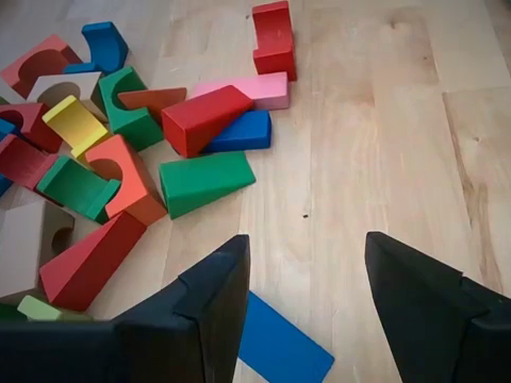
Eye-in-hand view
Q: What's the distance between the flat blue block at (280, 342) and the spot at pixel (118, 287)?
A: 11.3 cm
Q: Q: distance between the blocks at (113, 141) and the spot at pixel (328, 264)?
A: 16.7 cm
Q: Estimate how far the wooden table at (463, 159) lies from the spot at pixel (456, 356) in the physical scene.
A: 19.0 cm
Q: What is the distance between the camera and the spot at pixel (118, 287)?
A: 22.6 cm
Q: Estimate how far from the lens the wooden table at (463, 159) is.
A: 21.3 cm
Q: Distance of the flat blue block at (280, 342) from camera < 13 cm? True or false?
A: False
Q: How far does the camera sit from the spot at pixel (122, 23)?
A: 36.3 cm
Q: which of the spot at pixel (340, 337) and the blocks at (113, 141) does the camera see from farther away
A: The blocks at (113, 141)
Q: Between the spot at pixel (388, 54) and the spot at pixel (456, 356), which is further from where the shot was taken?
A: The spot at pixel (388, 54)
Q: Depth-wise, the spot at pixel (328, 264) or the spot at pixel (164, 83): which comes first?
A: The spot at pixel (328, 264)
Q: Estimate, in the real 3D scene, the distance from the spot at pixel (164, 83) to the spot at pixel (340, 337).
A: 24.8 cm
